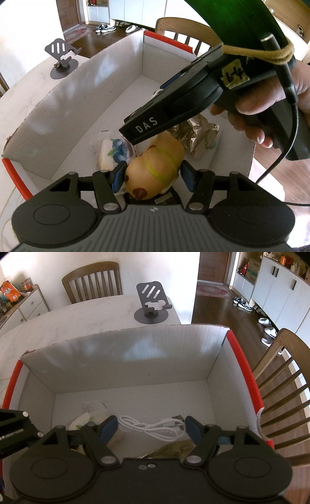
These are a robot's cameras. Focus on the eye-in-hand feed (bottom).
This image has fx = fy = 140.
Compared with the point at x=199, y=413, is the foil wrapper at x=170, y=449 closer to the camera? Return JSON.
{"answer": true}
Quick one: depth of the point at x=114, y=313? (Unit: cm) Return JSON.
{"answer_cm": 33.5}
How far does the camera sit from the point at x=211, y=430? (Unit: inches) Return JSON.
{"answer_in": 3.4}
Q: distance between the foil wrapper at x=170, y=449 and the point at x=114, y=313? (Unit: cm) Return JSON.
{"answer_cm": 34.0}
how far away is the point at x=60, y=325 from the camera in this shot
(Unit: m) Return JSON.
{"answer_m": 0.339}
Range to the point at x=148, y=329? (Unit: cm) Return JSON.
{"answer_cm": 13.7}
